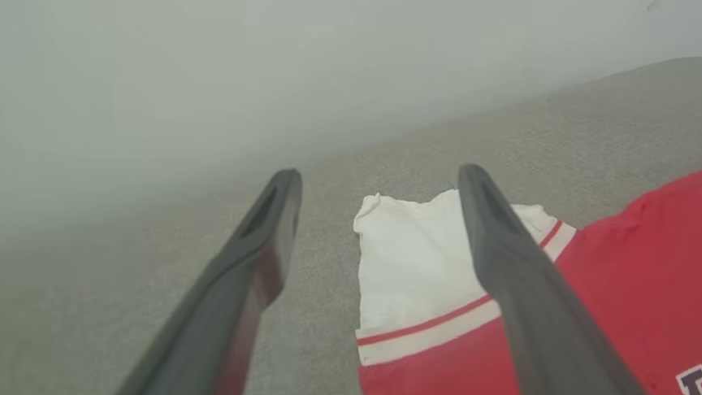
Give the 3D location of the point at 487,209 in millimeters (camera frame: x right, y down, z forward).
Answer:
(31, 3, 88)

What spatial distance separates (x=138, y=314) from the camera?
0.286 m

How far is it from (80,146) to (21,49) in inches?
4.59

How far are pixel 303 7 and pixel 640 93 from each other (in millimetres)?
411

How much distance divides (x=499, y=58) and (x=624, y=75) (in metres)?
0.180

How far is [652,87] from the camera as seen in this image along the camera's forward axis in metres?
0.431

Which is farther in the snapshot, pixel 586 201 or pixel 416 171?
pixel 416 171

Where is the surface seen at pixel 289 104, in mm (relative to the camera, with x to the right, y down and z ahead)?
(-79, -122, 520)

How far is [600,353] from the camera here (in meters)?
0.060

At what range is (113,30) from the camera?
1.336ft

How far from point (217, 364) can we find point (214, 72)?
454 millimetres

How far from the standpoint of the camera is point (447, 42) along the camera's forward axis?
53.3 centimetres

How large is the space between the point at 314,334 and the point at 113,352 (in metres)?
0.123

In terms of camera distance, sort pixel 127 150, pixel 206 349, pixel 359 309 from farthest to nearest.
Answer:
1. pixel 127 150
2. pixel 359 309
3. pixel 206 349

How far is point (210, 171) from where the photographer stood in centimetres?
54.6

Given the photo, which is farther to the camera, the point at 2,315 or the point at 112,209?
the point at 112,209

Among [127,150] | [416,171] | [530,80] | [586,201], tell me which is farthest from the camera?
[530,80]

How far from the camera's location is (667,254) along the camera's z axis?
249 millimetres

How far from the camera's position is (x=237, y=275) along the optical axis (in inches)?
3.08

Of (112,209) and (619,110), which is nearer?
(619,110)

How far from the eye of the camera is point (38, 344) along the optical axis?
28.2 cm

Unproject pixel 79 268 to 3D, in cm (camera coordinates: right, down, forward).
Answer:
(-20.7, 5.3, 33.5)

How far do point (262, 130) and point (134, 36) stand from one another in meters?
0.175
